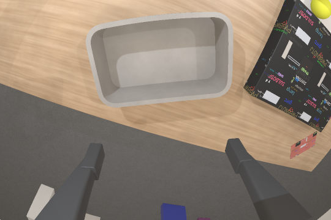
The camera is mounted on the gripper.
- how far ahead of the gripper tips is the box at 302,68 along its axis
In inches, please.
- about 4.2 inches
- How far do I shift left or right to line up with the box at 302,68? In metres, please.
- 0.225 metres right
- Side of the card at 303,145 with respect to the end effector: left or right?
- right
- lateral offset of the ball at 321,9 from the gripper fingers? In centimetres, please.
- 24.5 centimetres right
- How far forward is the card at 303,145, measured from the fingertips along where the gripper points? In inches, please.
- about 5.4 inches
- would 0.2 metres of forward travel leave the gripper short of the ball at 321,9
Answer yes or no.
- no
